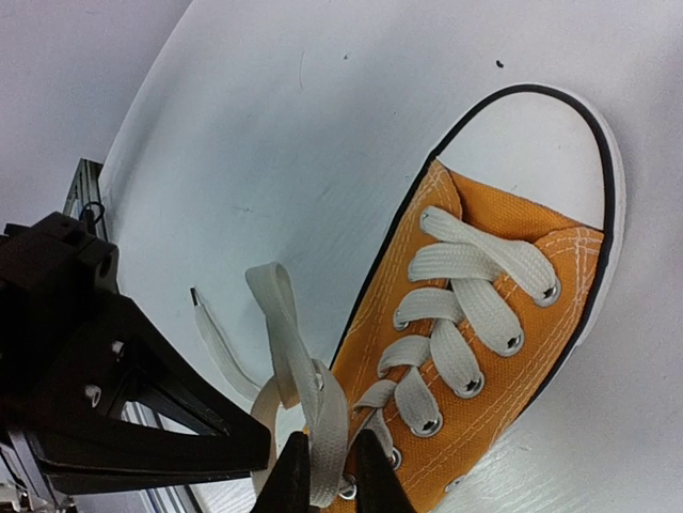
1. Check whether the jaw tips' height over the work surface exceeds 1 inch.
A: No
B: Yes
B: Yes
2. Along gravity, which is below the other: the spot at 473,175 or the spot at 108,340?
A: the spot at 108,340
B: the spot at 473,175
B: the spot at 473,175
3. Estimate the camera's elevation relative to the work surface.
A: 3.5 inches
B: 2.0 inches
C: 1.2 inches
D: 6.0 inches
D: 6.0 inches
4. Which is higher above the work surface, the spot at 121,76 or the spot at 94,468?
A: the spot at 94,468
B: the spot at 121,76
A: the spot at 94,468
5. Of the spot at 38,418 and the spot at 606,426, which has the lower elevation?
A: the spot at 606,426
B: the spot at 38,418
A: the spot at 606,426
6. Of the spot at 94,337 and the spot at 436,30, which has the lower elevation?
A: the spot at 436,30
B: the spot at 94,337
A: the spot at 436,30
